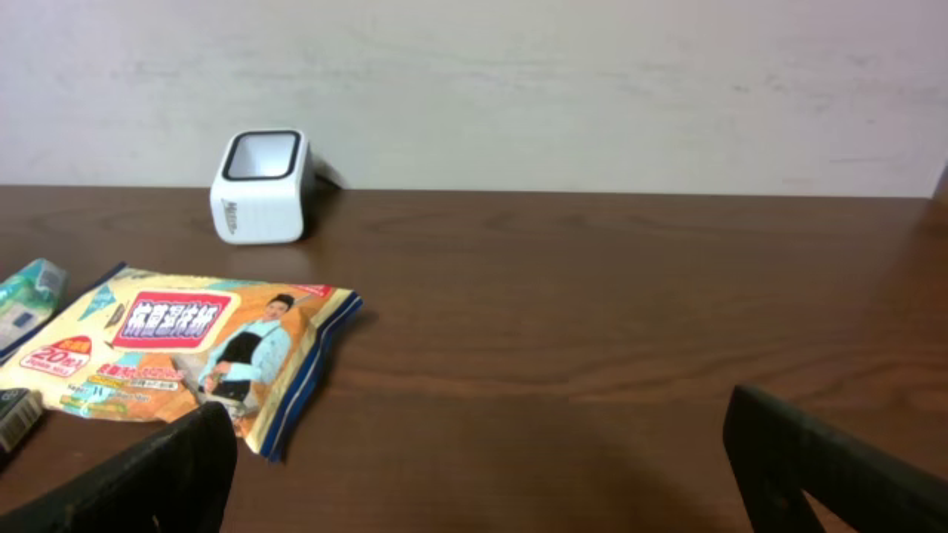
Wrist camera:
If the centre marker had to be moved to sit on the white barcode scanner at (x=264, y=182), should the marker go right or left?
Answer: Left
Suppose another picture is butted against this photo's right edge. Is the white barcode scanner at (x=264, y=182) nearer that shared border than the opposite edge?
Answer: No
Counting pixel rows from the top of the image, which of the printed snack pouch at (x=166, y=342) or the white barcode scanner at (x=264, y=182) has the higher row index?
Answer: The printed snack pouch
